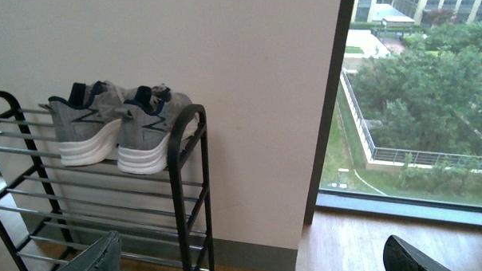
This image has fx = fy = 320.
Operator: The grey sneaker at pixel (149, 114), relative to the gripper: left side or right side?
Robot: The answer is left.
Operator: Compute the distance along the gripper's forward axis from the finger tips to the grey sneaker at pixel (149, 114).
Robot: About 41 cm.
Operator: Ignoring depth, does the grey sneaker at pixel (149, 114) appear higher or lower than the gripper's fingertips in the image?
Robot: The grey sneaker at pixel (149, 114) is higher in the image.
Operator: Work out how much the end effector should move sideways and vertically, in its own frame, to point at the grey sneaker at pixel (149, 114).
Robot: Move the gripper 13 cm left and 11 cm down.
